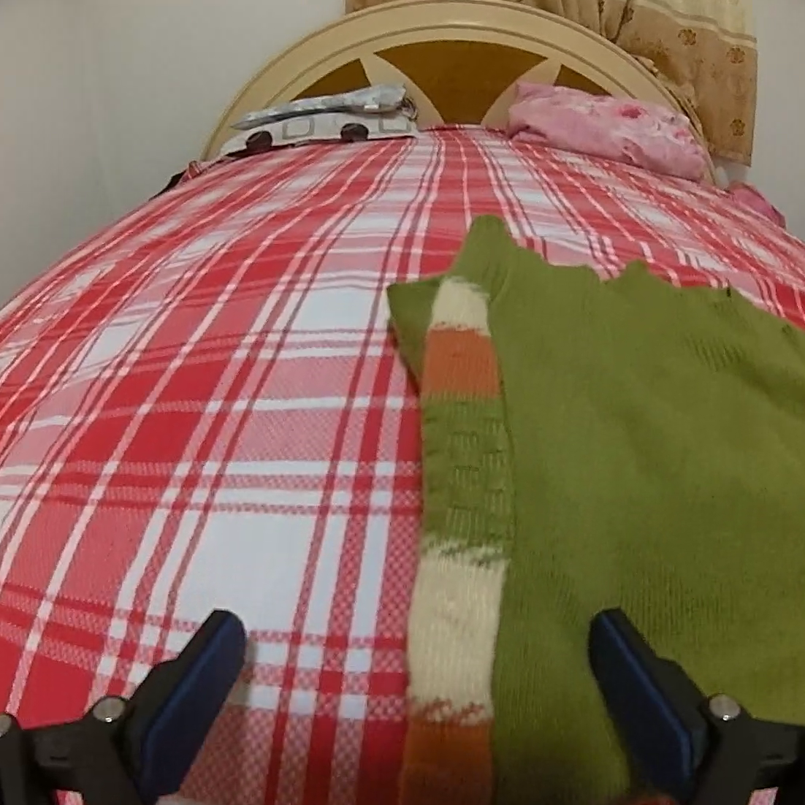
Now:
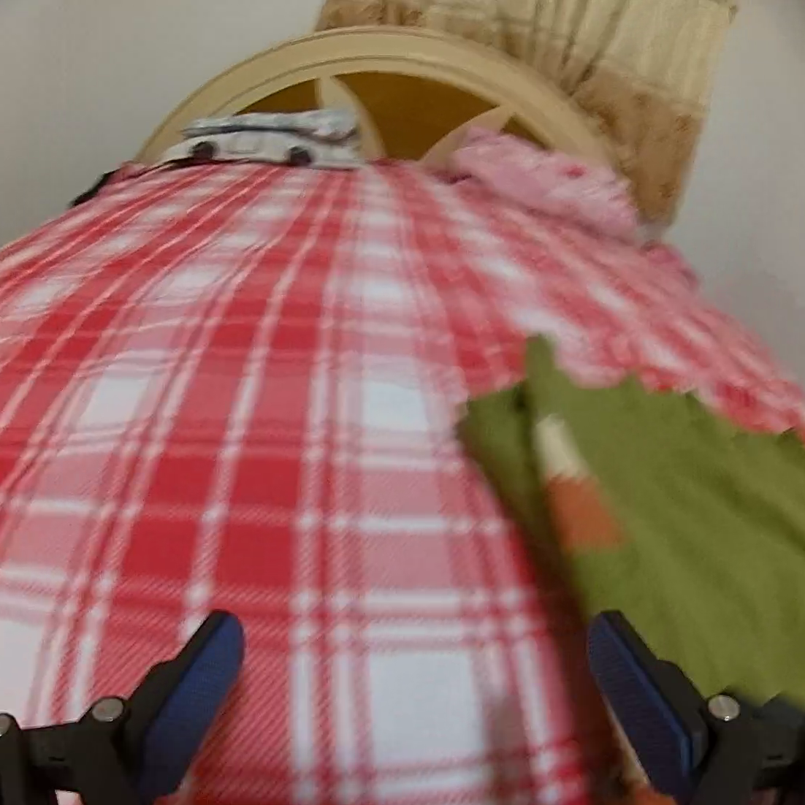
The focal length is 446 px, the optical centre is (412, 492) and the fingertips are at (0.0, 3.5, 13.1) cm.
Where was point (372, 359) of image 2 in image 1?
[329, 275]
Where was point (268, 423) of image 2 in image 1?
[215, 337]
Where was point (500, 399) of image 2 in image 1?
[423, 286]
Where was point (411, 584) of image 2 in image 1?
[282, 454]
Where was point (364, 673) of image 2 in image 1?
[202, 530]
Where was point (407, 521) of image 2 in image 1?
[302, 400]
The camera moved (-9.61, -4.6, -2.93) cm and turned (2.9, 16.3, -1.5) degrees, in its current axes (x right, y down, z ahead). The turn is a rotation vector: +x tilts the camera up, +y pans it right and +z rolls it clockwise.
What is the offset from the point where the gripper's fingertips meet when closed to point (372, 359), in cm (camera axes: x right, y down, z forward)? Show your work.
Match in image 1: (329, 275)
Lens distortion: large, but it mostly cancels out here
Corrected for the turn = (329, 275) rotated by (-2.9, -16.3, 1.5) degrees = (196, 279)
Shift in x = 196 − 372 = -176 px
Pixels from centre = 196 − 412 = -216 px
Depth = (focal length × move right − pixels from centre × move ahead) / shift = (446 × (-9.61) − (-216) × (-2.93)) / (-176) = (-4286.06 − 632.88) / (-176) = -4918.94 / (-176) = 27.9 cm
Right of the camera ≈ -2.6 cm
Down from the camera ≈ -8.6 cm
Offset = (right, down, depth) − fingertips = (-2.6, -8.6, 27.9) − (0.0, 3.5, 13.1) = (-2.6, -12.1, 14.8) cm
Between the fingers? no
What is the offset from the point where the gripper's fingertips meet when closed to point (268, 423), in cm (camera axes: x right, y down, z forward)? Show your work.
Match in image 1: (215, 337)
Lens distortion: too large to triangulate
Estimated depth ≈ 22.0 cm
Right of the camera ≈ -7.4 cm
Down from the camera ≈ -3.6 cm
Offset = (right, down, depth) − fingertips = (-7.4, -3.6, 22.0) − (0.0, 3.5, 13.1) = (-7.4, -7.1, 8.9) cm
Between the fingers? no
